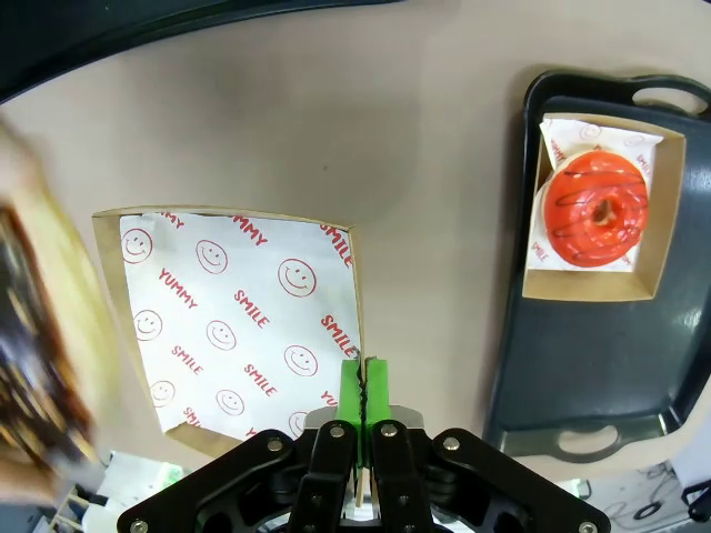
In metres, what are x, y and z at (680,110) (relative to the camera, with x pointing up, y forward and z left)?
(0.140, 0.243, -0.271)

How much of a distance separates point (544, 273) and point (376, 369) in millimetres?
237

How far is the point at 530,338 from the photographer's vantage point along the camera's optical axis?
35.2 centimetres

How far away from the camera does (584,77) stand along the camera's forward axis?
9.14 inches

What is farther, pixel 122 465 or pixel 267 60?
pixel 122 465

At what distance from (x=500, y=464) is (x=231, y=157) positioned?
0.29m

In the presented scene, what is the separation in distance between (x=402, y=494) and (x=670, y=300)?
15.34 inches

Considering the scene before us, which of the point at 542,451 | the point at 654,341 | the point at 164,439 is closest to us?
the point at 654,341

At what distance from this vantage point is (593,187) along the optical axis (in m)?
0.24

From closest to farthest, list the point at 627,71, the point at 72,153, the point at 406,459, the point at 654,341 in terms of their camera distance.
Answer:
the point at 406,459
the point at 627,71
the point at 72,153
the point at 654,341

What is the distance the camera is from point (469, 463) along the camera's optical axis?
0.287ft

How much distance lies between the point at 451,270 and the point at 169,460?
0.49 meters

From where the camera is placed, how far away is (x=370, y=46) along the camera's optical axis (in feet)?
0.84

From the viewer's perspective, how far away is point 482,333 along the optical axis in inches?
14.02

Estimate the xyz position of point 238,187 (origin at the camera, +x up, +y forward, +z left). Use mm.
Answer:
(73, 315, 100)

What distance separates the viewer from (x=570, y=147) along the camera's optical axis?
23.5 centimetres

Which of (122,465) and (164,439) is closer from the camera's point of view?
(164,439)

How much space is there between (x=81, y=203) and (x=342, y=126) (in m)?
0.28

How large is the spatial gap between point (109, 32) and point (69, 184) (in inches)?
6.24

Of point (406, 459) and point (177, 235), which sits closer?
point (406, 459)

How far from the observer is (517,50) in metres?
0.24

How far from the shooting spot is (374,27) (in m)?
0.25

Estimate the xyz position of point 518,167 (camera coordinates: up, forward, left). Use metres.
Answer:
(0.082, 0.282, -0.119)
